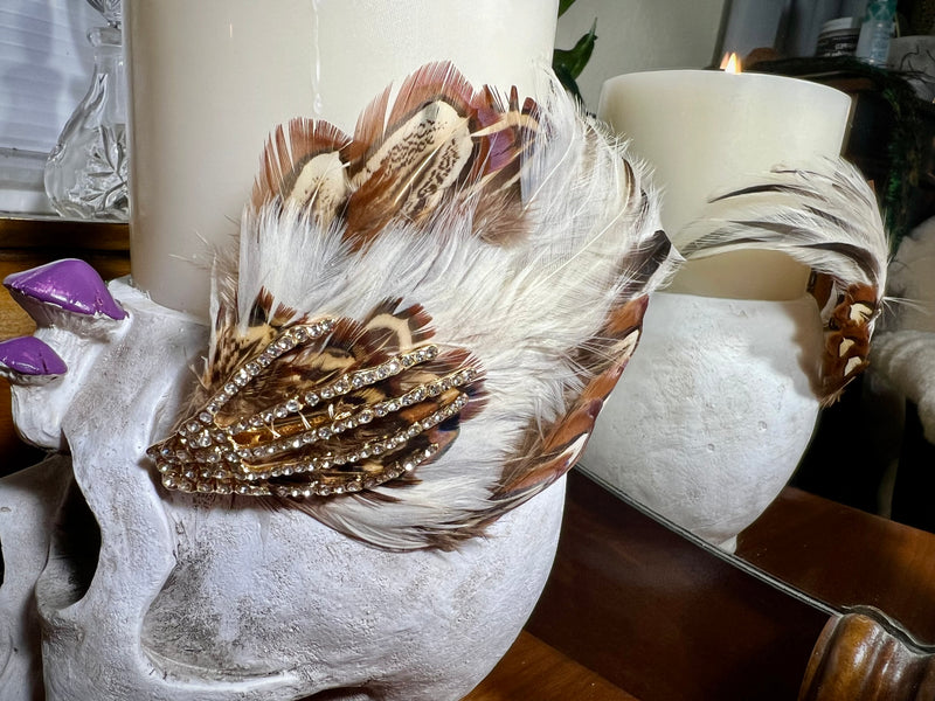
Across, is the feather hair clip seen at (421, 311) bigger than 300 mm? Return a boolean.

false

Depth reading at the clear glass decor object seen at (95, 136) (millimetres)?

Its depth is about 483 mm.

For this image, determine the depth of the feather hair clip seen at (421, 311). I need it in millimetres.

That's 231 mm.

Please compute the straight-line distance between the feather hair clip seen at (421, 311) and the clear glass decor object seen at (95, 136). I need it in millimetres.

I'd say 321 mm.

